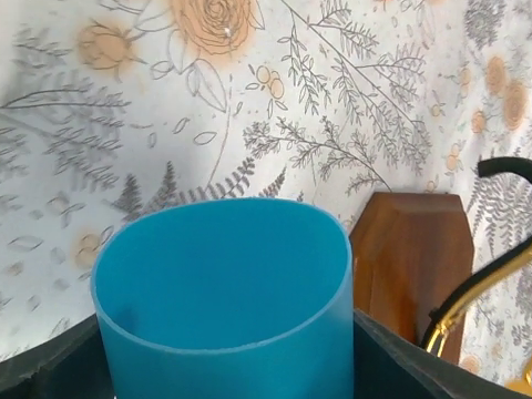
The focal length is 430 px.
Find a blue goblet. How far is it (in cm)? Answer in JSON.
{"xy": [222, 297], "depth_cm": 15.9}
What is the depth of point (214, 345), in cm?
16.5
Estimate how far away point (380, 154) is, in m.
0.270
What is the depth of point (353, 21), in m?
0.238
